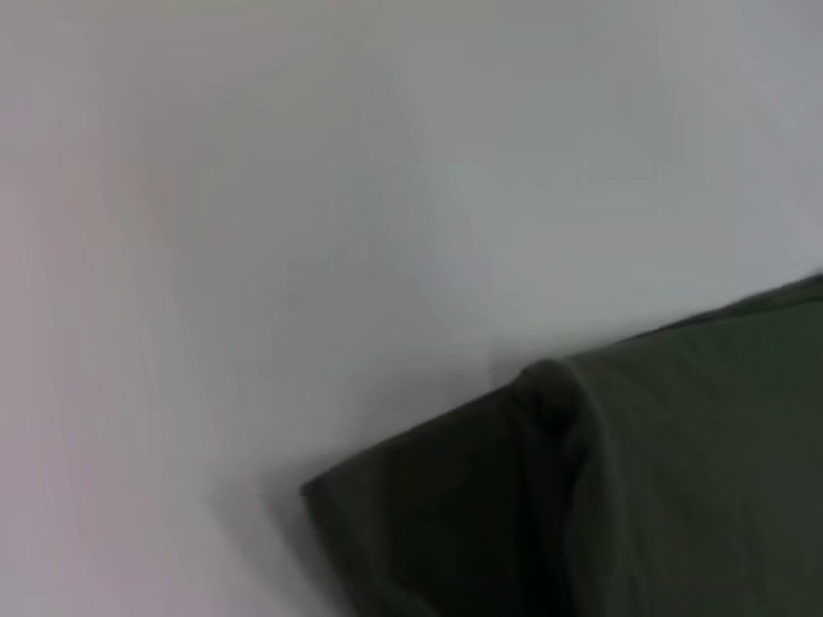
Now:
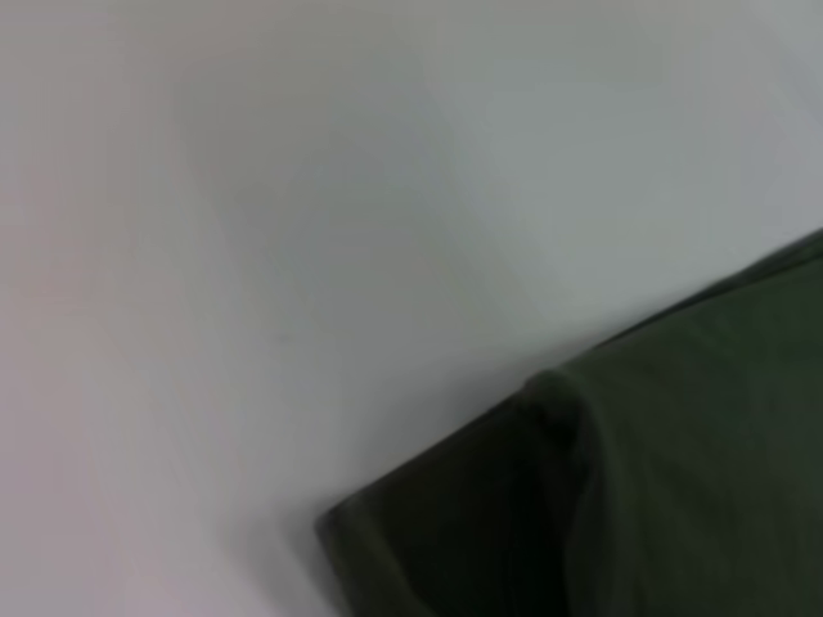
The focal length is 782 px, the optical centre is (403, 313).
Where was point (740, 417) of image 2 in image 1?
[720, 438]
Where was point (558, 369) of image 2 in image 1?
[556, 360]
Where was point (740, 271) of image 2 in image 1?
[721, 306]
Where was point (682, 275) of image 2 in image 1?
[668, 301]
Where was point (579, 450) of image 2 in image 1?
[574, 438]
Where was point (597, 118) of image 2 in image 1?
[595, 145]
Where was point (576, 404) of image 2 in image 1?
[575, 392]
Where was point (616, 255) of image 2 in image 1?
[608, 272]
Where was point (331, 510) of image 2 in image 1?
[317, 473]
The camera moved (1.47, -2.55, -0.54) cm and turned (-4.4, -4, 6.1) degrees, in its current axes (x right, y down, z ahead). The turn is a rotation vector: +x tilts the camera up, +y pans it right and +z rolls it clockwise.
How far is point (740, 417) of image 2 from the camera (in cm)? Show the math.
Same point in image 1: (720, 438)
Lens distortion: small
Corrected for the turn = (720, 438) rotated by (4.4, 4, -6.1) degrees = (791, 342)
Shift in y = 342 - 417 = -75 px
Pixels from centre = 342 - 313 = 29 px
Depth = (focal length × move down - pixels from centre × move ahead) / shift = (782 × (-2.55) - 29 × (-0.54)) / (-75) = (-1994.1 - (-15.66)) / (-75) = -1978.44 / (-75) = 26.4 cm
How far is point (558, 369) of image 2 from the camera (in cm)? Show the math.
Same point in image 1: (556, 360)
Lens distortion: small
Corrected for the turn = (556, 360) rotated by (4.4, 4, -6.1) degrees = (614, 281)
Shift in y = 281 - 369 = -88 px
Pixels from centre = 281 - 313 = -32 px
Depth = (focal length × move down - pixels from centre × move ahead) / shift = (782 × (-2.55) - (-32) × (-0.54)) / (-88) = (-1994.1 - 17.28) / (-88) = -2011.38 / (-88) = 22.9 cm
